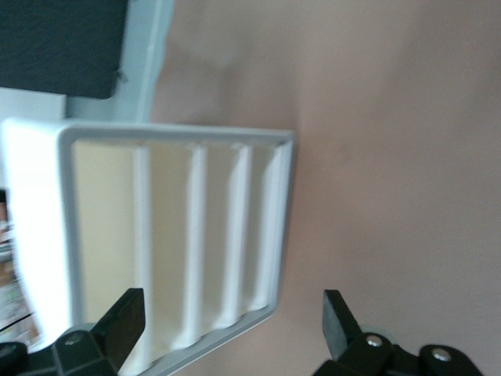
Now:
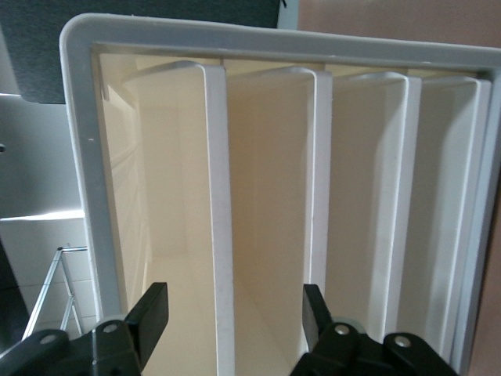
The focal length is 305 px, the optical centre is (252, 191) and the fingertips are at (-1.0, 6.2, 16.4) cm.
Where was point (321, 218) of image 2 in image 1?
[199, 227]
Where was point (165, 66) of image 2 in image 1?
[107, 143]
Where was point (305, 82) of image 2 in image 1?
[190, 148]
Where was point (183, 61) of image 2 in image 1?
[121, 141]
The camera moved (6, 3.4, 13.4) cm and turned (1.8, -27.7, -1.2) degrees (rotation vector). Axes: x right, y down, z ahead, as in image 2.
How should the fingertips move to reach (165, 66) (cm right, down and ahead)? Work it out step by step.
Same point in image 1: (107, 143)
Lens distortion: small
Without the rotation = (107, 143) rotated by (-1.8, 27.7, 1.2) degrees = (265, 156)
Disparity in x = 265 - 165 = 100 px
Pixels from centre = 265 - 252 = 13 px
Depth = (focal length * move right - pixels from centre * move ahead) / disparity = (305 * 6 - 13 * 13.4) / 100 = (1830 - 174.2) / 100 = 1655.8 / 100 = 16.6 cm
Right of the camera = (x - centre x) * depth / focal length = (165 - 252) * 16.6 / 305 = -4.7 cm
Down from the camera = (y - centre y) * depth / focal length = (66 - 191) * 16.6 / 305 = -6.8 cm
From the fingertips = (right, down, depth) - fingertips = (-4.7, -6.8, 16.6) - (-1.0, 6.2, 16.4) = (-3.7, -13.0, 0.2) cm
Between the fingers? no
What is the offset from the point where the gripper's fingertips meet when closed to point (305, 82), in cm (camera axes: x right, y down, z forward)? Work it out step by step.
Same point in image 1: (190, 148)
Lens distortion: small
Without the rotation = (190, 148) rotated by (-1.8, 27.7, 1.2) degrees = (341, 157)
Disparity in y = 157 - 82 = 75 px
Pixels from centre = 157 - 191 = -34 px
Depth = (focal length * move down - pixels from centre * move ahead) / disparity = (305 * 3.4 - (-34) * 13.4) / 75 = (1037 - (-455.6)) / 75 = 1492.6 / 75 = 19.9 cm
Right of the camera = (x - centre x) * depth / focal length = (305 - 252) * 19.9 / 305 = 3.5 cm
Down from the camera = (y - centre y) * depth / focal length = (82 - 191) * 19.9 / 305 = -7.1 cm
From the fingertips = (right, down, depth) - fingertips = (3.5, -7.1, 19.9) - (-1.0, 6.2, 16.4) = (4.5, -13.3, 3.5) cm
Between the fingers? no
